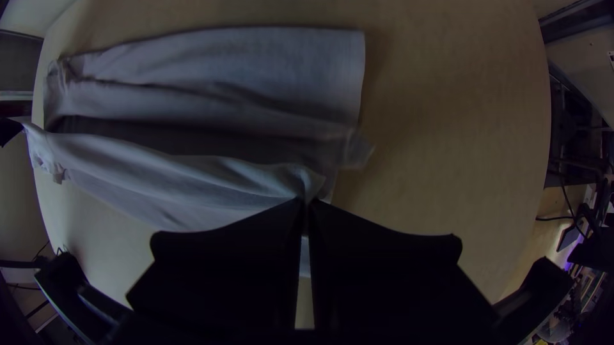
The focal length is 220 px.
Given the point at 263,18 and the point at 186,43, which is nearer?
the point at 186,43

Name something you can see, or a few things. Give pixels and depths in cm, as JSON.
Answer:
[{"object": "shirt", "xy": [224, 82], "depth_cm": 15.8}]

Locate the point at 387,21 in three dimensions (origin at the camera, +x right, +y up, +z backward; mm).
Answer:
(75, 114, -168)

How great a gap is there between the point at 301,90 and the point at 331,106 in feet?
0.08

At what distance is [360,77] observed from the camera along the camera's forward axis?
15.1 cm

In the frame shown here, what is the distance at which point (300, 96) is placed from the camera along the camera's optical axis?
158 mm

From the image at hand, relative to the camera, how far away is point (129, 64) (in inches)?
6.22

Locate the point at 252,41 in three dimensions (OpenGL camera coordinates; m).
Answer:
(-0.040, 0.078, -0.149)

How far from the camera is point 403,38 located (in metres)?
0.17

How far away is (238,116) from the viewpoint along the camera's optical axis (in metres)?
0.16

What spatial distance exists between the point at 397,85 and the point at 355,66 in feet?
0.16

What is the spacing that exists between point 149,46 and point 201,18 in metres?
0.06

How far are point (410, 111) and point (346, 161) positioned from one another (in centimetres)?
7.3

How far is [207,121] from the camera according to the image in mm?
163

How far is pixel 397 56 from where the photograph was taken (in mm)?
171

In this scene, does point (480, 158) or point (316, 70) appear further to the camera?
point (480, 158)

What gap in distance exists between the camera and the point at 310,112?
0.529 ft
